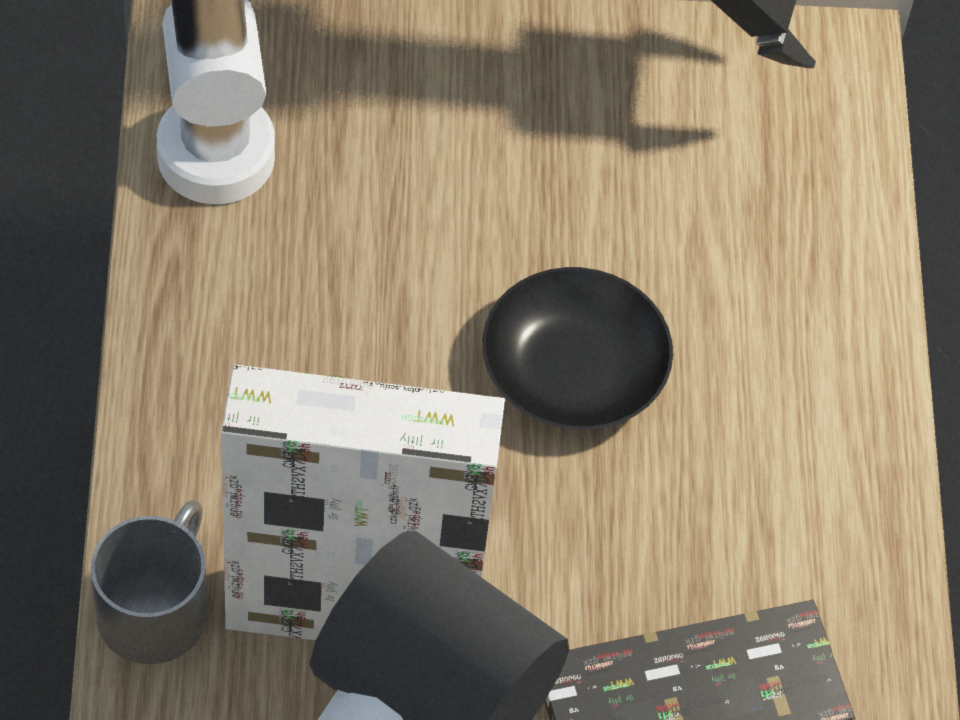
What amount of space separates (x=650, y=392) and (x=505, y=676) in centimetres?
75.1

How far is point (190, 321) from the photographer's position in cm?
240.5

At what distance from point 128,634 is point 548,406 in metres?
0.39

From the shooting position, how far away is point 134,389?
7.770 ft

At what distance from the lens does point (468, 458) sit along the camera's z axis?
6.603ft

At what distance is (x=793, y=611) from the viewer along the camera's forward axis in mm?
2276

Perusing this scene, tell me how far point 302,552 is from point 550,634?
0.50 metres

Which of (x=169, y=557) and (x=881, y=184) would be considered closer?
(x=169, y=557)

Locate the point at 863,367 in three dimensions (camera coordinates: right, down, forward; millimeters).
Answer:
(311, 6, 2421)

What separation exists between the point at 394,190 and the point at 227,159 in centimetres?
14.3

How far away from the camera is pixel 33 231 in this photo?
3284mm

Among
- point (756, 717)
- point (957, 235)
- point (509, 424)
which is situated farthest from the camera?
point (957, 235)

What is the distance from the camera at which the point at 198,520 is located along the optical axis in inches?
89.29

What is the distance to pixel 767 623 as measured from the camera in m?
2.27

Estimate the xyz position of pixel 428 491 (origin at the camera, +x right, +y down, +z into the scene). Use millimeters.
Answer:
(-35, 90, 2049)

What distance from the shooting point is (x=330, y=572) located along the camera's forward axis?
216.6 centimetres

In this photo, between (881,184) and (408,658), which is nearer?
(408,658)
